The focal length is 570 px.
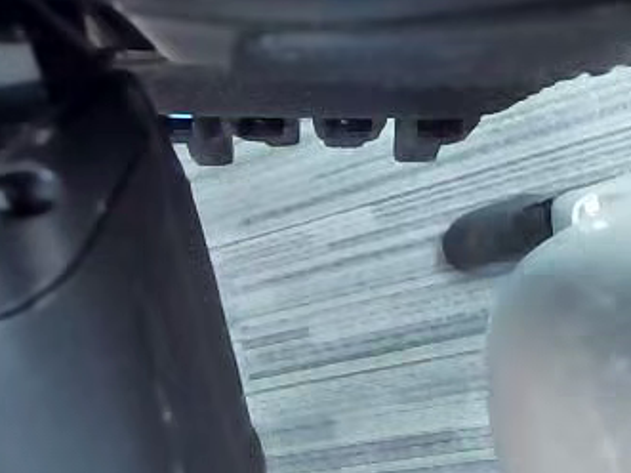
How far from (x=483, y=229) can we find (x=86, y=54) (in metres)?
0.59

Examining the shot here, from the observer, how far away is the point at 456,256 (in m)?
0.61

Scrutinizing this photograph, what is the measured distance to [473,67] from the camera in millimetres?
64

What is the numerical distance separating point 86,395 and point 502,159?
60.2 centimetres

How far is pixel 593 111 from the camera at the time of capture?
0.58 metres

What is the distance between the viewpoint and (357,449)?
63.0 cm

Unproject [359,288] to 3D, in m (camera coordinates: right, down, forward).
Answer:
(0.049, 0.060, 0.644)

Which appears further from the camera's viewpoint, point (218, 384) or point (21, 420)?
point (218, 384)

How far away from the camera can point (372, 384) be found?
63.0 cm

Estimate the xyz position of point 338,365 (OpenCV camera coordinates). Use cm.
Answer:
(2.6, 14.6, 64.4)

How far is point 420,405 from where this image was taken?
2.009ft

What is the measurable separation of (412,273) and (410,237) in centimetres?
3.9

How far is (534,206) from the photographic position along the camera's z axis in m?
0.58

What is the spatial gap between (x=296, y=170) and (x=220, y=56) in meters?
0.63

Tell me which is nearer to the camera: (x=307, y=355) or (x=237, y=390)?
(x=237, y=390)

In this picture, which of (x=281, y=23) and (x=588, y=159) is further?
(x=588, y=159)

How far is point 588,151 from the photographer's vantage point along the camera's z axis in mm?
580

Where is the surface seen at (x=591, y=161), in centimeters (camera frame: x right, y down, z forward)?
(26.2, -7.1, 57.8)

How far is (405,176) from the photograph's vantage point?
638mm

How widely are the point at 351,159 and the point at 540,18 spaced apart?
1.996 feet

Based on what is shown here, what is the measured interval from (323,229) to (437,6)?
2.011ft

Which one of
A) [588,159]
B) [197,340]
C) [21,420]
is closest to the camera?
[21,420]

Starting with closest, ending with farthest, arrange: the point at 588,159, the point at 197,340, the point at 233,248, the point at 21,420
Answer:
the point at 21,420, the point at 197,340, the point at 588,159, the point at 233,248
